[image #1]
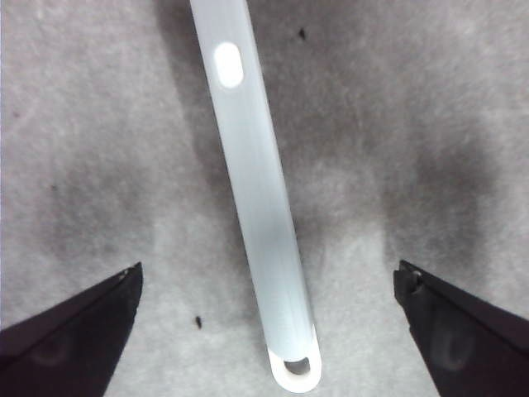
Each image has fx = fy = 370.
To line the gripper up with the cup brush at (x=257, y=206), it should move 4 mm to the left and 22 mm up.
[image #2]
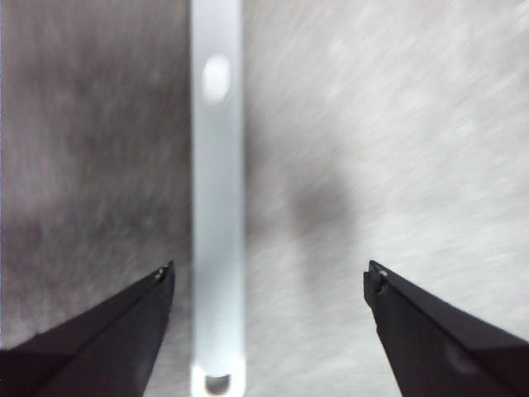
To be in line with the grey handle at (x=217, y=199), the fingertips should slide 23 mm to the left.
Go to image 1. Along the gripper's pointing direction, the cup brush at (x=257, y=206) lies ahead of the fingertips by 8 mm.
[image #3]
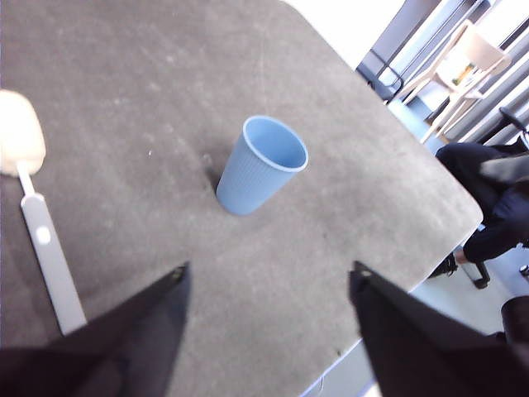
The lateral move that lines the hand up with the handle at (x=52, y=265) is 185 mm to the left.
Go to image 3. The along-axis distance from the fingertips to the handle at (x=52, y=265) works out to 166 mm.
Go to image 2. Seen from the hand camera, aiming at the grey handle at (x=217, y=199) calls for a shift up.
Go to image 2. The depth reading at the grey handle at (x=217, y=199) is 158 mm.
